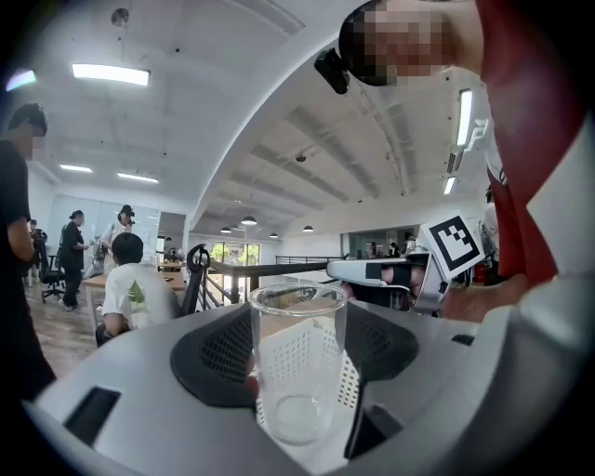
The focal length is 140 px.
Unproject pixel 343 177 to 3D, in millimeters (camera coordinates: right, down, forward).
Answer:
(1656, -1997, 4521)

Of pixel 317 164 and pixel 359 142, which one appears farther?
pixel 317 164

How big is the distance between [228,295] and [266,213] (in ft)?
21.625

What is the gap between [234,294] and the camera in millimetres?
846

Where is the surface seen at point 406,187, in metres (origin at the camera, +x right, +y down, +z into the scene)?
(4.084, -1.741, 4.221)

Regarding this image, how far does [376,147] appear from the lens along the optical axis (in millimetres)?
2846

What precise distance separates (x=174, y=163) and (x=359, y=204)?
7170 mm

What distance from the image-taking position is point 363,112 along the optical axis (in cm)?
188.6

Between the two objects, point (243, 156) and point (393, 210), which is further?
point (393, 210)

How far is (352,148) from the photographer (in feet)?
9.822

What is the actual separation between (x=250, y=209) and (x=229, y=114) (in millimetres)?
4961

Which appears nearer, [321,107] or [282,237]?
[321,107]

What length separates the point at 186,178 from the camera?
12.693 ft

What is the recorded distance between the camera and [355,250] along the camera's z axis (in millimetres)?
6576

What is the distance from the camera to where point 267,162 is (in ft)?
11.977

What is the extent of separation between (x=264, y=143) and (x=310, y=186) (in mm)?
2566

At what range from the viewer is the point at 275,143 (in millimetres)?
3021

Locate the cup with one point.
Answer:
(298,363)
